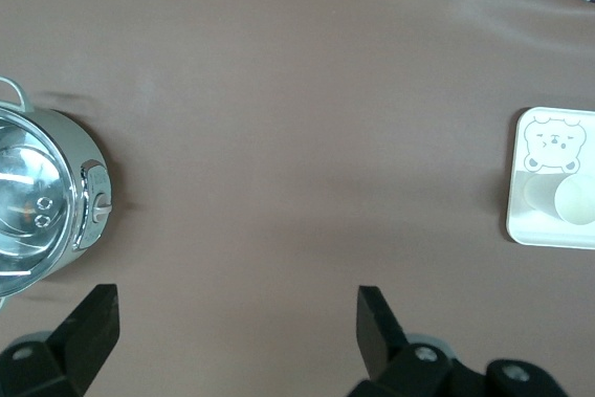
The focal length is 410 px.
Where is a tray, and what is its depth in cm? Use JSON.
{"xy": [537, 214], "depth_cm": 64.7}
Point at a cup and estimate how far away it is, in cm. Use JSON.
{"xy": [573, 202], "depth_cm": 56.4}
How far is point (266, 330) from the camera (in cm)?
64.6
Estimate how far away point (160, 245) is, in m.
0.636
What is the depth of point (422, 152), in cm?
64.4
